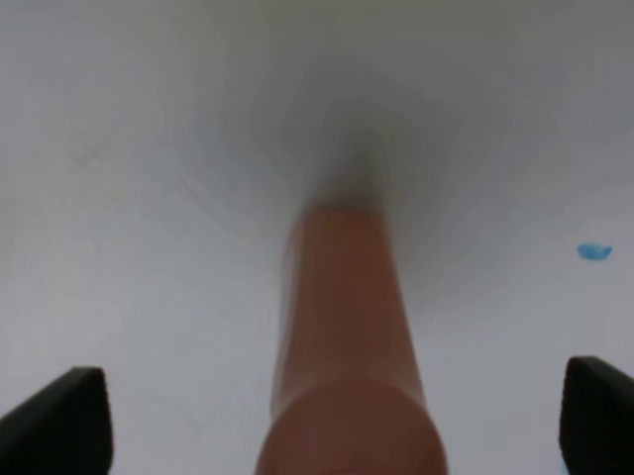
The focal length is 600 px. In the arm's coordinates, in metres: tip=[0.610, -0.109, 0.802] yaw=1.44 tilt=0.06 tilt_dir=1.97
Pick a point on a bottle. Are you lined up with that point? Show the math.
Bottle: pixel (342, 327)
Going straight down, the gripper lands at: (321, 264)
Offset right in the image ≈ 0.000 m
Offset up in the image ≈ 0.017 m (measured in the arm's xy plane; from this camera angle, the point appears below the landing spot)
Image right, in the arm's axes = (cos(yaw), sin(yaw)) = (cos(1.44), sin(1.44)) = (0.130, 0.991)
Image up, in the arm's axes = (-sin(yaw), cos(yaw)) = (-0.991, 0.130)
Move = offset right × image right + offset up × image up = 0.000 × (0.130, 0.991) + 0.017 × (-0.991, 0.130) = (-0.017, 0.002) m
Goal = tip + move = (0.610, -0.109) + (-0.017, 0.002) = (0.593, -0.107) m
Distance to move = √((-0.017)² + 0.002²) = 0.017 m
Lined up (within 0.02 m)? 0.017 < 0.02, so yes
